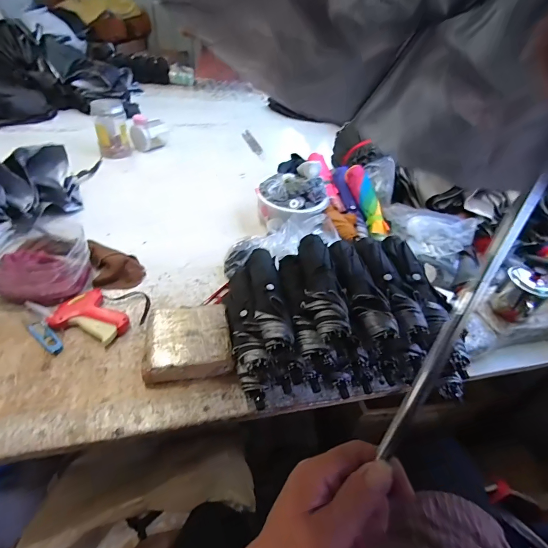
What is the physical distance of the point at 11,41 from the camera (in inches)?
50.69

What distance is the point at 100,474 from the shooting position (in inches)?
26.80

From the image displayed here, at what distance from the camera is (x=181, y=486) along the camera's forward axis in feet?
2.422

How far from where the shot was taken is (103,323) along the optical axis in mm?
591

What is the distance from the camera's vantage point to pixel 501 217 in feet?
2.806

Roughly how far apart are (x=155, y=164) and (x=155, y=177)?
0.082 metres

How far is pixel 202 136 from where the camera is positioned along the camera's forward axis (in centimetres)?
134.1

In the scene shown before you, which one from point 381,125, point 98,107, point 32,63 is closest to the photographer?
point 381,125

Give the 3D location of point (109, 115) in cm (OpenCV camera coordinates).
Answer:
(-51.7, -49.8, 107.0)

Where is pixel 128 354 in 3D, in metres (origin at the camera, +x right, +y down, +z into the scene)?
(-0.250, 0.139, 0.579)

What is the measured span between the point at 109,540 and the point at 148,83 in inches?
76.85

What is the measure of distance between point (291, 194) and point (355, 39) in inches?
18.42

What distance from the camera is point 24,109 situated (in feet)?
3.863

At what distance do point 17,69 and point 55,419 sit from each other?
1455 millimetres

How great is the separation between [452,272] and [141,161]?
996 millimetres

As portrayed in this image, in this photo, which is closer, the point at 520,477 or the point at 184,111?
the point at 520,477

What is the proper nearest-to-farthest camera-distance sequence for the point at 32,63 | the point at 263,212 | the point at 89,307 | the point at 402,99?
1. the point at 402,99
2. the point at 89,307
3. the point at 263,212
4. the point at 32,63

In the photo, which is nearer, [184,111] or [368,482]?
[368,482]

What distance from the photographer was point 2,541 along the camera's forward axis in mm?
888

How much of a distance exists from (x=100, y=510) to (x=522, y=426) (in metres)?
1.173

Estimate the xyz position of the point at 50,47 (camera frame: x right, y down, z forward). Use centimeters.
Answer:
(-88.4, -89.5, 134.3)

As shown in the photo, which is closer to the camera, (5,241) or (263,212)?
(5,241)

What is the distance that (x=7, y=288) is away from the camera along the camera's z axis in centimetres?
60.5
